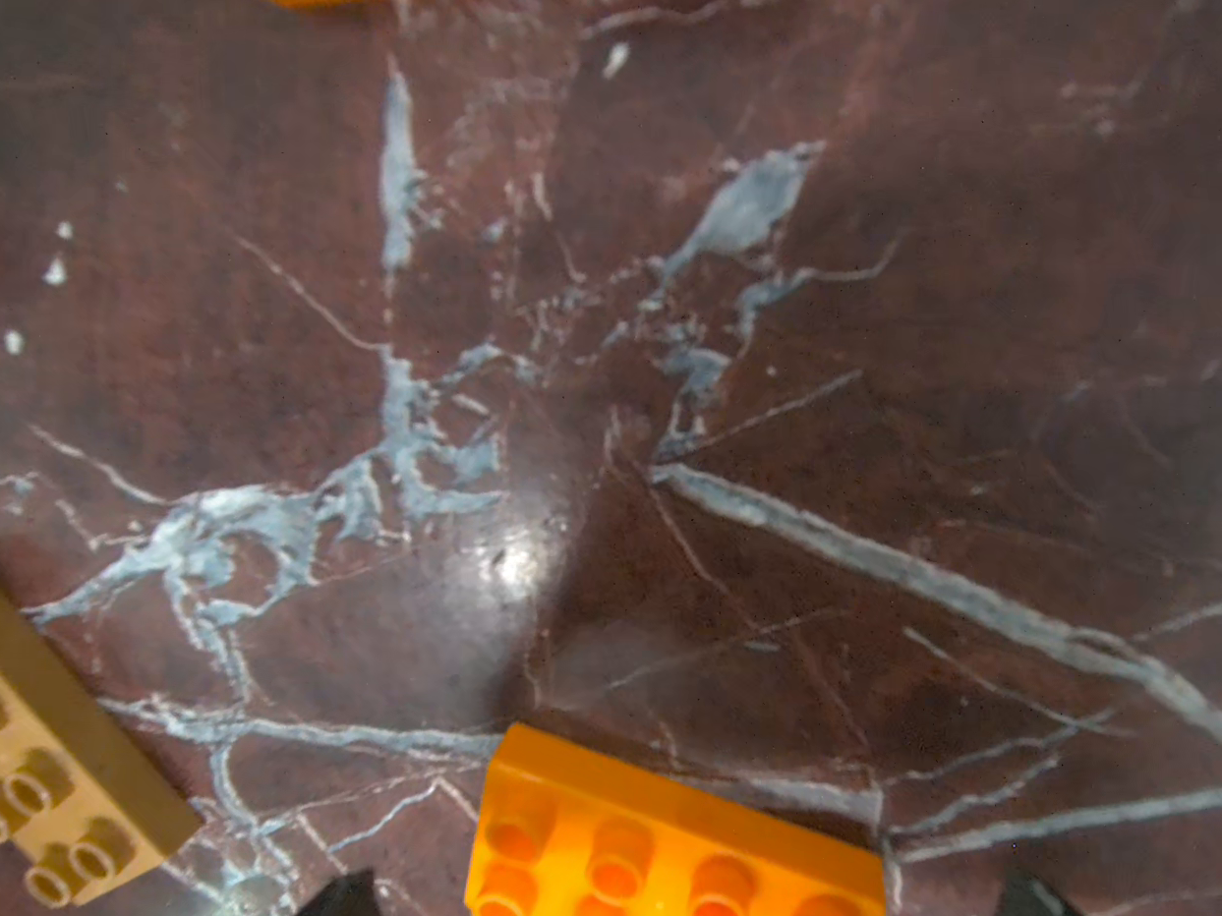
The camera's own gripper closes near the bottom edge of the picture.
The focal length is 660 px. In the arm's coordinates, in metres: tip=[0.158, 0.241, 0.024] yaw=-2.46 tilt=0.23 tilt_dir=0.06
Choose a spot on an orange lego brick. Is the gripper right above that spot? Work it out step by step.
Orange lego brick: pixel (672, 888)
Going straight down, the gripper lands at: (694, 867)
Offset right in the picture ≈ -0.004 m
Offset up in the picture ≈ -0.005 m
Picture right, in the arm's axes = (cos(yaw), sin(yaw)) = (cos(-2.46), sin(-2.46)) = (-0.777, -0.630)
Picture up, in the arm's axes = (-sin(yaw), cos(yaw)) = (0.630, -0.777)
Move = offset right * picture right + offset up * picture up = -0.004 * (-0.777, -0.630) + (-0.005) * (0.630, -0.777) = (0.000, 0.006) m
Target = tip + move = (0.158, 0.241) + (0.000, 0.006) = (0.158, 0.247) m
Length of the move = sqrt(0.000^2 + 0.006^2) = 0.006 m
Lined up (within 0.02 m)? 0.006 < 0.02, so yes
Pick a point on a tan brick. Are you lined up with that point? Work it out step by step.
Tan brick: pixel (10, 728)
Going straight down, the gripper lands at: (694, 867)
Offset right in the picture ≈ -0.127 m
Offset up in the picture ≈ 0.008 m
Picture right, in the arm's axes = (cos(yaw), sin(yaw)) = (cos(-2.46), sin(-2.46)) = (-0.777, -0.630)
Picture up, in the arm's axes = (-sin(yaw), cos(yaw)) = (0.630, -0.777)
Move = offset right * picture right + offset up * picture up = -0.127 * (-0.777, -0.630) + 0.008 * (0.630, -0.777) = (0.104, 0.074) m
Target = tip + move = (0.158, 0.241) + (0.104, 0.074) = (0.262, 0.315) m
Length of the move = sqrt(0.104^2 + 0.074^2) = 0.128 m
Lined up (within 0.02 m)? 0.128 >= 0.02, so no
